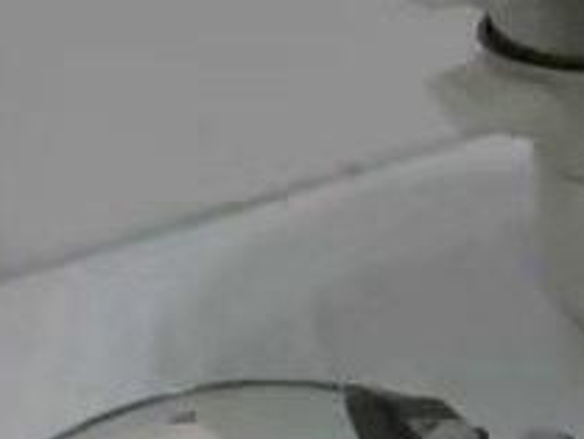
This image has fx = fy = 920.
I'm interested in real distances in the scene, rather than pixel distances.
Question: What's the length of the vector from the point at column 501, row 213 to the point at column 431, row 342?
Answer: 0.150 m.

Question: I want to know how far the point at column 501, row 213 is from the camera.
Answer: 0.625 m.

Question: What's the depth of the point at column 266, row 110 in this frame?
Answer: 0.743 m.

Question: depth from camera for the point at column 135, row 370
Answer: 0.554 m.

Question: From where the camera sits, does the point at column 389, row 303 lie nearer than the point at column 579, row 364?
Answer: No.

